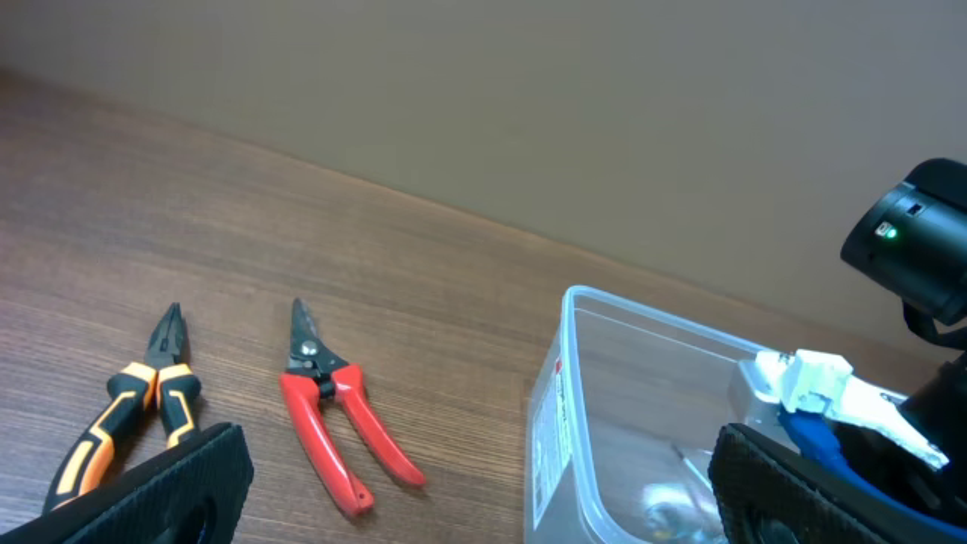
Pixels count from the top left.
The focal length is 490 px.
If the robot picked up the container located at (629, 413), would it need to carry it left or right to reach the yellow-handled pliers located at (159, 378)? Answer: Left
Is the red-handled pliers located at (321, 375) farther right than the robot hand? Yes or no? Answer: No
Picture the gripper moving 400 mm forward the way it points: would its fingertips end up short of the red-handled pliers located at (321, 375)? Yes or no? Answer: No
